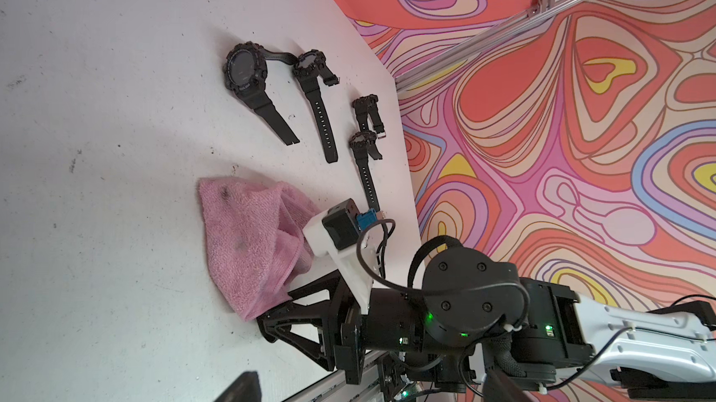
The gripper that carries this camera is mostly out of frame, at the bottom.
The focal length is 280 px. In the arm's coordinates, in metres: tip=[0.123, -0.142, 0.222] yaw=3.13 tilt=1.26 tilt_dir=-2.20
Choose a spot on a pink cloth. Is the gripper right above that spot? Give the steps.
Pink cloth: pixel (255, 217)
Spot straight below the gripper: (102, 377)
Error right in the image: about 0.063 m
Error up in the image: about 0.129 m
Image right, in the arm's axes = (cos(yaw), sin(yaw)) = (cos(3.13), sin(3.13)) = (-1.000, 0.012)
Image up, in the arm's axes = (-sin(yaw), cos(yaw)) = (-0.012, -1.000)
Move = error right * image right + error up * image up = 0.063 * (-1.000, 0.012) + 0.129 * (-0.012, -1.000) = (-0.065, -0.128) m
Target = tip + move = (0.123, -0.142) + (-0.065, -0.128) = (0.058, -0.270) m
Distance to move = sqrt((-0.065)^2 + (-0.128)^2) = 0.144 m
Lined up (within 0.02 m)? 0.144 >= 0.02, so no
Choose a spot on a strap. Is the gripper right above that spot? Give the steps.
Strap: pixel (261, 104)
Spot straight below the gripper: (102, 377)
Error right in the image: about 0.055 m
Error up in the image: about 0.267 m
Image right, in the arm's axes = (cos(yaw), sin(yaw)) = (cos(3.13), sin(3.13)) = (-1.000, 0.012)
Image up, in the arm's axes = (-sin(yaw), cos(yaw)) = (-0.012, -1.000)
Move = error right * image right + error up * image up = 0.055 * (-1.000, 0.012) + 0.267 * (-0.012, -1.000) = (-0.058, -0.266) m
Target = tip + move = (0.123, -0.142) + (-0.058, -0.266) = (0.065, -0.408) m
Distance to move = sqrt((-0.058)^2 + (-0.266)^2) = 0.272 m
Lined up (within 0.02 m)? 0.272 >= 0.02, so no
